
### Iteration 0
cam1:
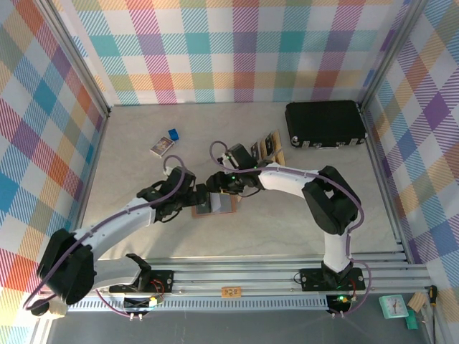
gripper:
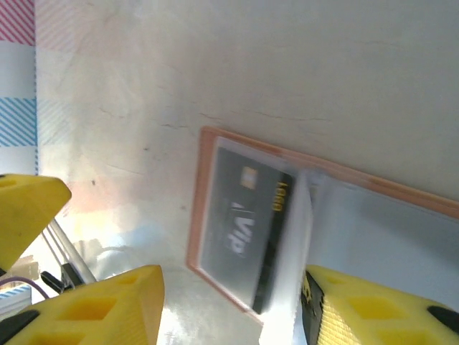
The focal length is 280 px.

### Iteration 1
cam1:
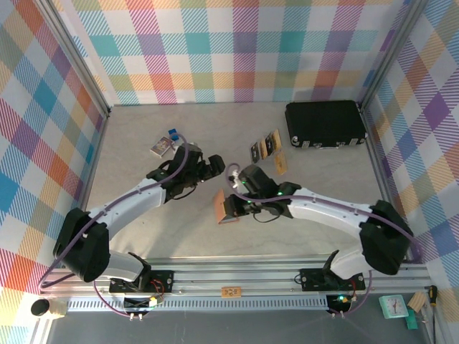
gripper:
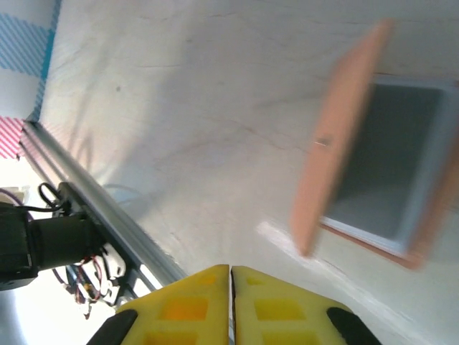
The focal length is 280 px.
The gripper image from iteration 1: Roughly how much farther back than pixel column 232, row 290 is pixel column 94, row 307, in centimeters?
30.2

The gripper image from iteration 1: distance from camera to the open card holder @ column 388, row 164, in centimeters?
16.5

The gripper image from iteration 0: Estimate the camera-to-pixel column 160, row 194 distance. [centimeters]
22.9

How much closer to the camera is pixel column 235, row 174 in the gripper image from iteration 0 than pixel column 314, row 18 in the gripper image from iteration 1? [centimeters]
2.6

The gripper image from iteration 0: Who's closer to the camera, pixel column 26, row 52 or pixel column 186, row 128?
pixel column 186, row 128

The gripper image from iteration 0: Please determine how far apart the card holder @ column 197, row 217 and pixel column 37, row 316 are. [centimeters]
14.0

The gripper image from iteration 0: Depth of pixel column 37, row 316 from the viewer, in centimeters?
6.2

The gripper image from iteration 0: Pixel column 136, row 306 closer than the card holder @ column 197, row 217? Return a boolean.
True

